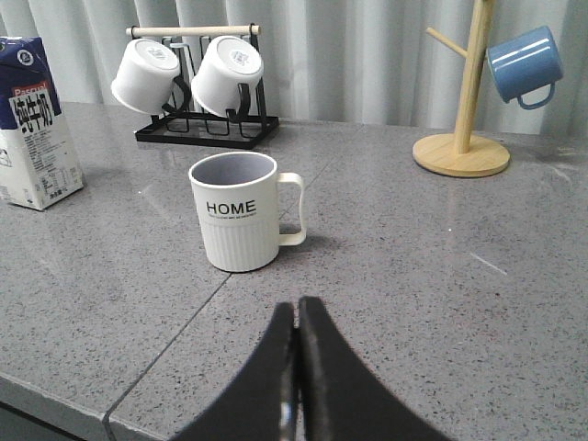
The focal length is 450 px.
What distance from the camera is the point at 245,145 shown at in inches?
28.53

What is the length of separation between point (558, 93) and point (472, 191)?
288 millimetres

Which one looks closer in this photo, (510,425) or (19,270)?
(510,425)

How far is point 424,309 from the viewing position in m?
0.383

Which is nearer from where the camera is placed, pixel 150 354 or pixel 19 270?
pixel 150 354

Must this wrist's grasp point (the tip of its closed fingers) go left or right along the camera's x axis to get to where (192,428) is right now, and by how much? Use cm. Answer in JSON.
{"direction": "left", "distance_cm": 1.7}

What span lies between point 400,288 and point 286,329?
13.02 inches

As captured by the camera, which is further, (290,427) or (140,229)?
(140,229)

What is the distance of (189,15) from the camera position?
0.844 metres

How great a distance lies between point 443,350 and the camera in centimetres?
34.3

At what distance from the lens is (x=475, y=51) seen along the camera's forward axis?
1.844 ft

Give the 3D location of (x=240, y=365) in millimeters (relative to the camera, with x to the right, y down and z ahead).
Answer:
(-38, 117, 341)

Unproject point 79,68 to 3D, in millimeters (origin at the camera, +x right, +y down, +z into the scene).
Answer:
(-482, -322, 1039)

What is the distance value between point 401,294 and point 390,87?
1.603 feet

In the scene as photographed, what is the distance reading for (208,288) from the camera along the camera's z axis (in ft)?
1.386

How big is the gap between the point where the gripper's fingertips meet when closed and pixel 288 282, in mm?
310

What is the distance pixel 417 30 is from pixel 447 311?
53.5cm

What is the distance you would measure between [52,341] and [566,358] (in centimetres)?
39.7

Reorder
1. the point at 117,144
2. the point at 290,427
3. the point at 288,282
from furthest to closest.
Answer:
the point at 117,144
the point at 288,282
the point at 290,427

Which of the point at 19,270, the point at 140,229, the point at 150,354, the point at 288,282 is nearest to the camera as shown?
the point at 150,354

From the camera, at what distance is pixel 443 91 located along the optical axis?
0.758 meters

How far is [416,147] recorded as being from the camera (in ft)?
2.157

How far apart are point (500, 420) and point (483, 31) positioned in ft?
1.453

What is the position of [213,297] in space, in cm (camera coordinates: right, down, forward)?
(-7.1, 7.9, 41.1)

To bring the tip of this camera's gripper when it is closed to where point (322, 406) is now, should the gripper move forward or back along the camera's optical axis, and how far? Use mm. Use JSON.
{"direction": "back", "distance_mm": 47}

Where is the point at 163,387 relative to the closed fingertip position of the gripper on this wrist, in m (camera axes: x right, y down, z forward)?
(-0.095, 0.096, 0.211)

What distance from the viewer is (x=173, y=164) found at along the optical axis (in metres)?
0.684
